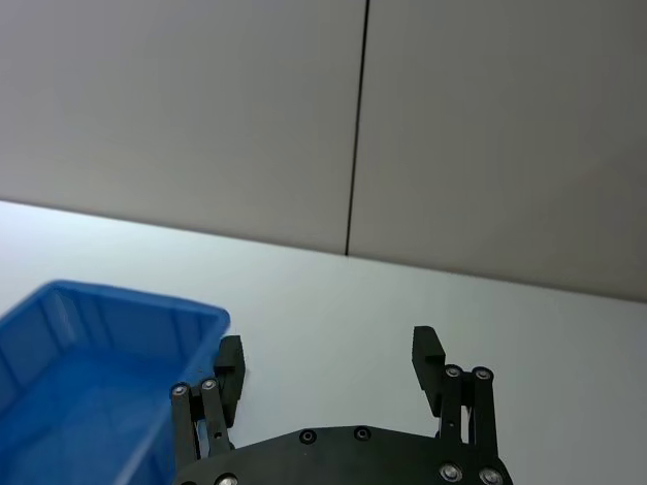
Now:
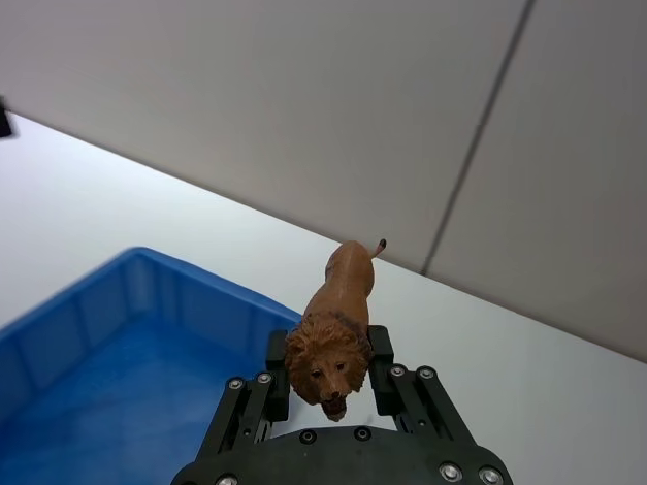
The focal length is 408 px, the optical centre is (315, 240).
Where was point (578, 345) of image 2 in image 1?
[489, 286]
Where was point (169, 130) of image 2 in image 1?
[81, 172]
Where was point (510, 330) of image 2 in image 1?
[428, 287]
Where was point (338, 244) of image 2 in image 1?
[263, 245]
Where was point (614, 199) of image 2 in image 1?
[483, 150]
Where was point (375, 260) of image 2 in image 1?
[298, 252]
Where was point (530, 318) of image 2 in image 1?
[448, 273]
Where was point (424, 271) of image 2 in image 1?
[347, 252]
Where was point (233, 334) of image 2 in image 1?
[163, 343]
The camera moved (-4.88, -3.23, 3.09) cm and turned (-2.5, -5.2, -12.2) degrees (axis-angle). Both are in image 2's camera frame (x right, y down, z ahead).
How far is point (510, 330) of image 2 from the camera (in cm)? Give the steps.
Match in image 1: (428, 287)
Lens distortion: small
Without the rotation = (428, 287) rotated by (2.5, 5.2, 12.2) degrees = (457, 298)
Parallax in x = 457 - 510 = -53 px
Pixels from centre = 457 - 315 = 142 px
Depth = (focal length × move right - pixels from centre × move ahead) / parallax = (408 × (-4.88) - 142 × 3.09) / (-53) = (-1991.04 - 438.78) / (-53) = -2429.82 / (-53) = 45.8 cm
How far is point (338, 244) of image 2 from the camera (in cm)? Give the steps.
Match in image 1: (263, 245)
Lens distortion: small
Without the rotation = (263, 245) rotated by (2.5, 5.2, 12.2) degrees = (302, 220)
Parallax in x = 302 - 338 = -36 px
Pixels from centre = 302 - 315 = -13 px
Depth = (focal length × move right - pixels from centre × move ahead) / parallax = (408 × (-4.88) - (-13) × 3.09) / (-36) = (-1991.04 - (-40.17)) / (-36) = -1950.87 / (-36) = 54.2 cm
